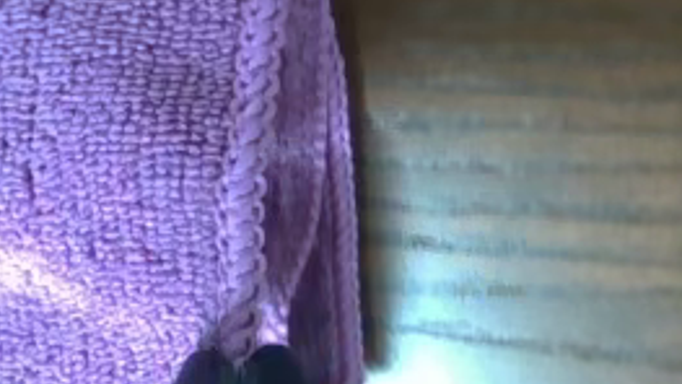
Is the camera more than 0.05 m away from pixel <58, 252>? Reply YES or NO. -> YES
